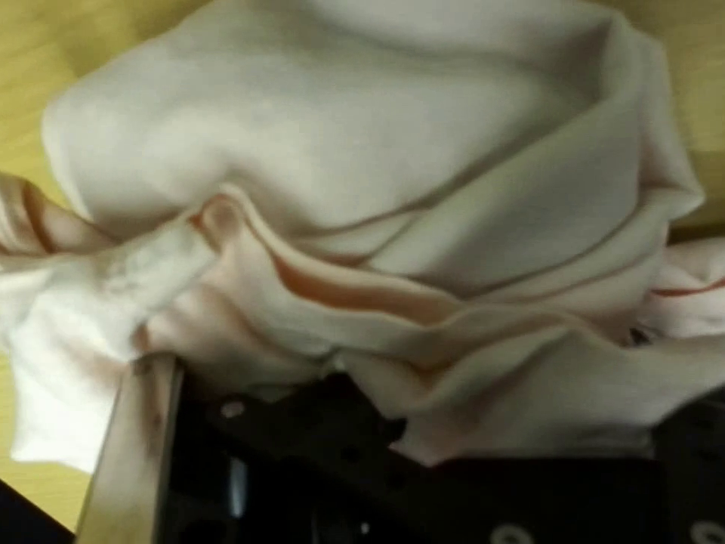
### quick q: the crumpled pale pink cloth at (353,136) under 80 millimetres from the cam?
no

### quick q: point (254,61) under 85 millimetres from the cam?
no

### quick q: point (157,253) under 65 millimetres from the cam?
no

### quick q: point (525,265) under 50 millimetres from the cam?
no

### quick q: point (56,357) under 200 millimetres from the cam?
yes

### quick q: point (554,273) under 50 millimetres from the cam?
no

### Estimate the distance from the camera to point (242,352). Roughly is fine.
119 millimetres

### From this vantage point, how far off is point (717,201)? Roughly is fine.
147 millimetres

